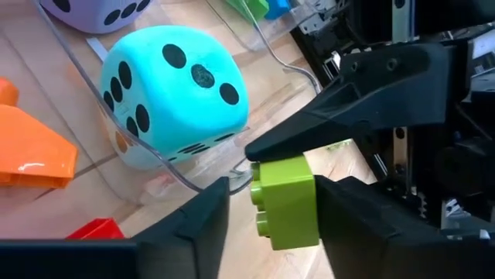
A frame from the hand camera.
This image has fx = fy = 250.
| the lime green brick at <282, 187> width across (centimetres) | 2.2 |
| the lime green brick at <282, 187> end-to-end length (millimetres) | 35 |
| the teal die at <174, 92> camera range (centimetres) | 14.7 |
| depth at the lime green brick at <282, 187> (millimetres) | 88 |
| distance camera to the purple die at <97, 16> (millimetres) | 189 |
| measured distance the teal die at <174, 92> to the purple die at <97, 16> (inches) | 4.2 |
